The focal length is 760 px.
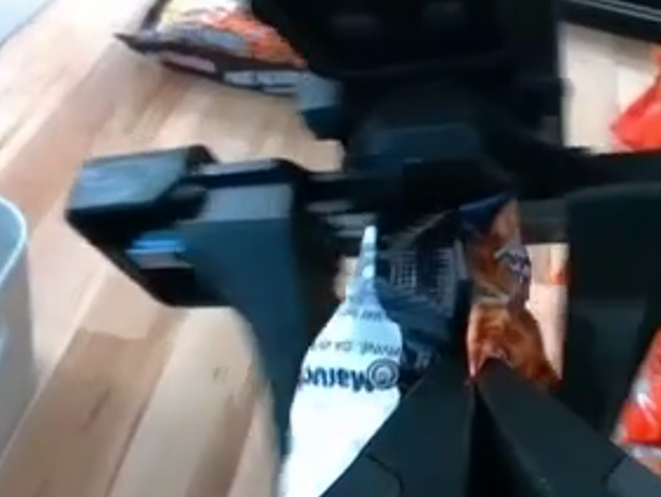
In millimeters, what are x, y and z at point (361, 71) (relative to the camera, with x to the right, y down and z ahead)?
(7, -38, 165)

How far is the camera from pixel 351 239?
18.7 centimetres

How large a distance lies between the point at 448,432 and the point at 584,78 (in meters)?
0.534

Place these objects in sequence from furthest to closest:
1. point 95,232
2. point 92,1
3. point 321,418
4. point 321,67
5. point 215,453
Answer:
1. point 92,1
2. point 215,453
3. point 95,232
4. point 321,67
5. point 321,418

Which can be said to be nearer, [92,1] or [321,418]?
[321,418]

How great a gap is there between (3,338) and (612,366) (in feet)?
0.720

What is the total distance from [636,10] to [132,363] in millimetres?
499

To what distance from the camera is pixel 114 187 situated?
0.603 ft

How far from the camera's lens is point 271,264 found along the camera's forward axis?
0.542ft

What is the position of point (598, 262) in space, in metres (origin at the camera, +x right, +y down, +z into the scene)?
(0.053, 0.003, 0.145)

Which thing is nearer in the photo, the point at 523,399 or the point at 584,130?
the point at 523,399

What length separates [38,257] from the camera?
38.2 cm

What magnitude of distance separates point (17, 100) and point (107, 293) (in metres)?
0.162

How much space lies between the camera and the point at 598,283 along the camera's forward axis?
0.477 feet

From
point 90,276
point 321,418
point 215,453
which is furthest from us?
point 90,276

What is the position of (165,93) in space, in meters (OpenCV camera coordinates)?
(-0.101, -0.096, 0.489)

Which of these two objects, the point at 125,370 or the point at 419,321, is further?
the point at 125,370

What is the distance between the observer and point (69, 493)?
0.301m

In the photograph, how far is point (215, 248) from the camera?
6.69 inches

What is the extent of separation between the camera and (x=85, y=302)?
1.202ft

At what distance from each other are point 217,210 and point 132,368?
0.191 m

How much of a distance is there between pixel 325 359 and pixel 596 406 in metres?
0.057

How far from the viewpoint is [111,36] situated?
0.526 meters
